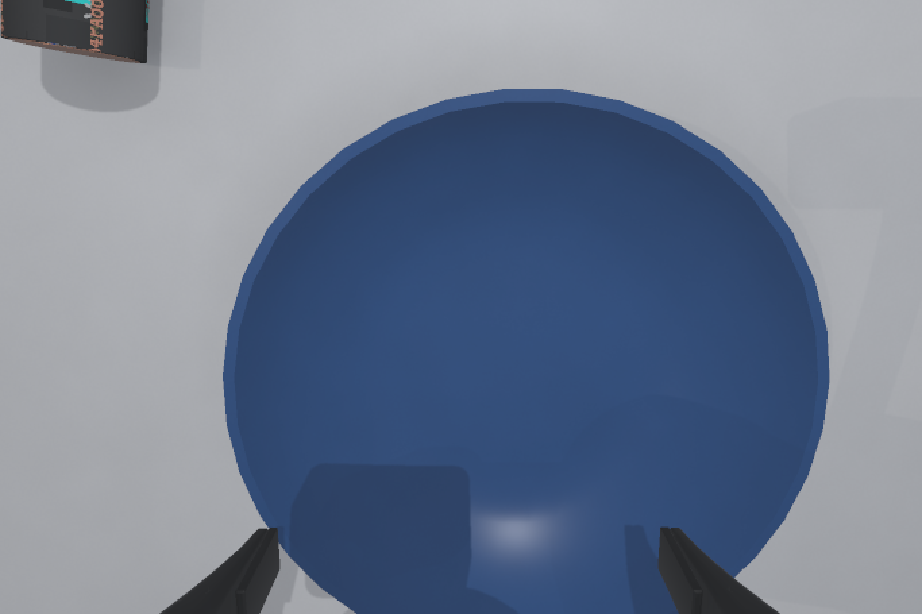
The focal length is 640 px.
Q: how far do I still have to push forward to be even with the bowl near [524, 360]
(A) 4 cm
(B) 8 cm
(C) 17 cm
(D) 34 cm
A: (A)
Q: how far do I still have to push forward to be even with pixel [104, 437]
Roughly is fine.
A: 5 cm
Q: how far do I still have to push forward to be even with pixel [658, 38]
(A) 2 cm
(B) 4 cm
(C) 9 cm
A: (B)
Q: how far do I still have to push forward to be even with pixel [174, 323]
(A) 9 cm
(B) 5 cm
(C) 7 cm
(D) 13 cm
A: (B)
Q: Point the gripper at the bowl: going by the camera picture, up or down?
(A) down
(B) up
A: (B)
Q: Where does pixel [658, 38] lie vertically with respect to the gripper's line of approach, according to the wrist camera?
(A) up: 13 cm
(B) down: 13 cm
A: (A)
